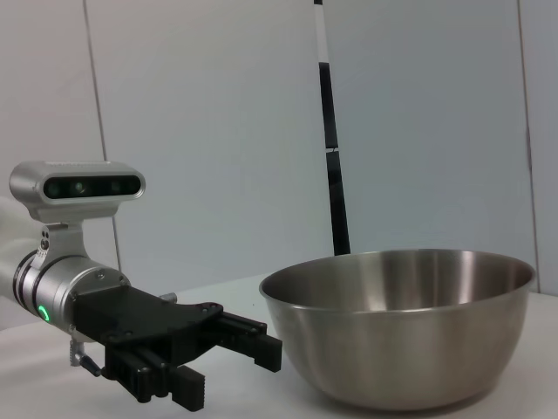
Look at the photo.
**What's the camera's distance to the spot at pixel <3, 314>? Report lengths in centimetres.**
75.3cm.

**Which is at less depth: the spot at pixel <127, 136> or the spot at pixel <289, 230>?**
The spot at pixel <127, 136>.

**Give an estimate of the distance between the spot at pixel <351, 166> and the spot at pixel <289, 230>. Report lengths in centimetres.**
16.2cm.

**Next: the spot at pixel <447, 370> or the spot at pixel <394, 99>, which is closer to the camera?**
The spot at pixel <447, 370>.

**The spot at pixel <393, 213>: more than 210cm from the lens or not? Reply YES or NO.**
NO.

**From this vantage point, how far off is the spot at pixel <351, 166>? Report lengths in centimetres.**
95.8cm.

